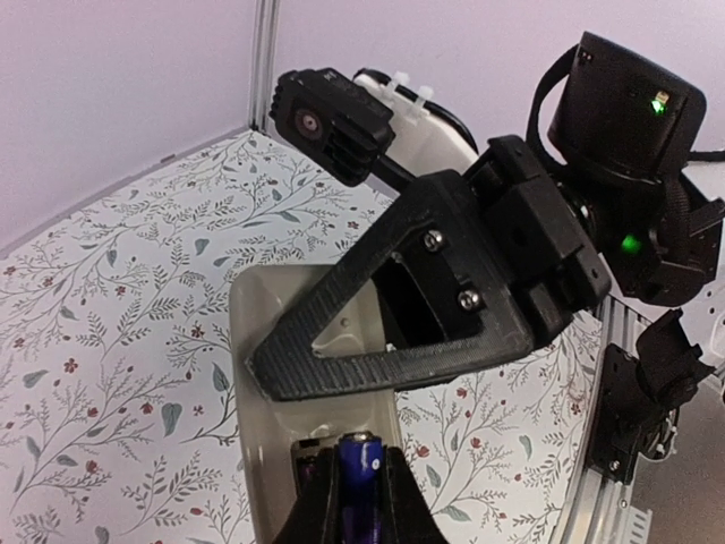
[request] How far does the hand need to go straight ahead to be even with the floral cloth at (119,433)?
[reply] 0.126 meters.
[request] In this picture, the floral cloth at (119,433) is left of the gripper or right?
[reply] Left.
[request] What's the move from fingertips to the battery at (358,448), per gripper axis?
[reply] 0.000 meters left, then 0.012 meters up, then 0.003 meters back.
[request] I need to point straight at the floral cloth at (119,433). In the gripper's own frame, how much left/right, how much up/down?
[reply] 0.213 meters left, then 0.164 meters down.
